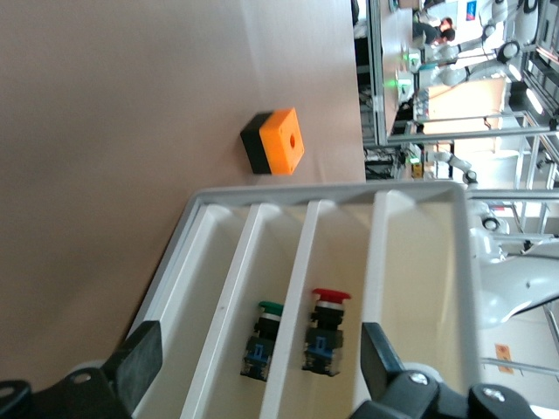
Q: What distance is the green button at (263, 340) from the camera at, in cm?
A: 34.8
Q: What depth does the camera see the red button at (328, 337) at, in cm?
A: 31.8
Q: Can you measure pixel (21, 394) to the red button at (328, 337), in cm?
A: 26.0
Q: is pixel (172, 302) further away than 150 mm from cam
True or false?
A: True.
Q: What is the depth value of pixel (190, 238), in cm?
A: 36.9
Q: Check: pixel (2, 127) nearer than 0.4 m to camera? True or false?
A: True.
